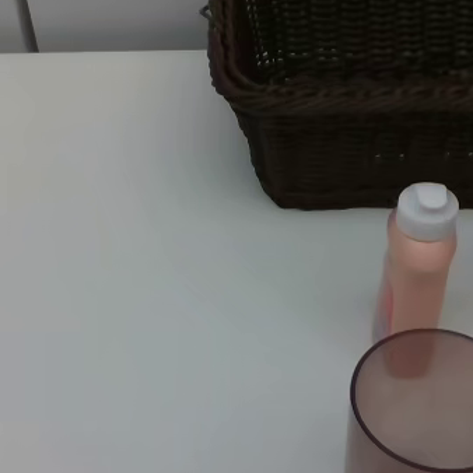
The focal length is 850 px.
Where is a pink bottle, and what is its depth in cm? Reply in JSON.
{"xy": [423, 219], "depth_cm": 38.9}
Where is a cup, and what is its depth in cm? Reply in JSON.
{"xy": [438, 403], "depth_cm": 38.8}
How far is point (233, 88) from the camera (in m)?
0.471
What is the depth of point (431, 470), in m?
0.316
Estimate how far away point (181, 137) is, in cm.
60.1
